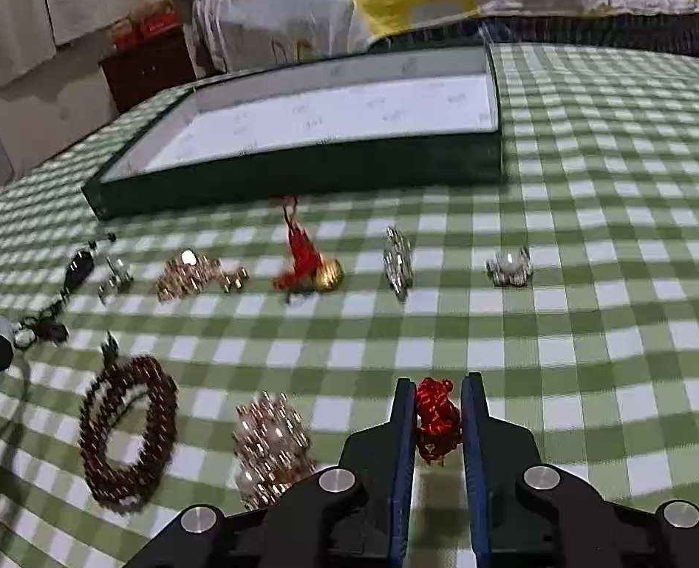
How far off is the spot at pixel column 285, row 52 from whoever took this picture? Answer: 0.910 metres
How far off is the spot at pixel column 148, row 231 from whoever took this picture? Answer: 0.312 metres
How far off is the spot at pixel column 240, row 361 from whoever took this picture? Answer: 0.201 metres
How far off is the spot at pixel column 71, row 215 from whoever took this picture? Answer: 0.384 metres
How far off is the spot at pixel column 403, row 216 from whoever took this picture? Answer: 0.250 metres
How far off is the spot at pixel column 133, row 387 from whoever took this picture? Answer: 0.204 metres
